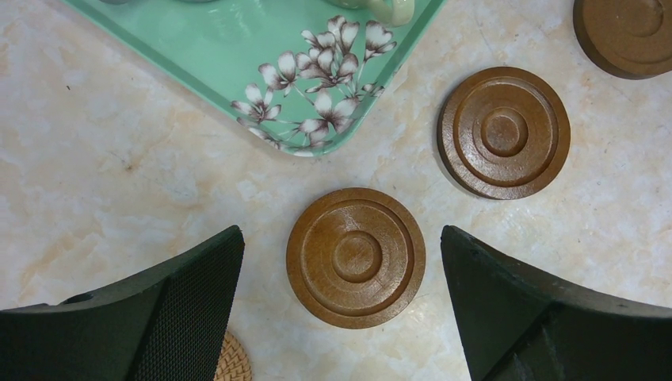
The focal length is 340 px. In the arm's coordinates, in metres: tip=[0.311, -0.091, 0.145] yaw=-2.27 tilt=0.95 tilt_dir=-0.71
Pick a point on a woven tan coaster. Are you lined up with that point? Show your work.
Woven tan coaster: pixel (231, 361)
Going straight down, the gripper lands at: (339, 228)
Gap right in the image ≈ -0.083 m
Gap up in the image ≈ -0.105 m
Image right, in the arm's axes = (cos(yaw), sin(yaw)) = (cos(-2.27), sin(-2.27)) = (-0.644, -0.765)
Image up, in the arm's axes = (-sin(yaw), cos(yaw)) = (0.765, -0.644)
Move = gap right * image right + gap up * image up = -0.083 * (-0.644, -0.765) + (-0.105) * (0.765, -0.644) = (-0.027, 0.131) m
New position = tip + move = (0.311, -0.091) + (-0.027, 0.131) = (0.284, 0.040) m
Distance to move = sqrt((-0.027)^2 + 0.131^2) = 0.134 m
Lined up (within 0.02 m)? 0.134 >= 0.02, so no
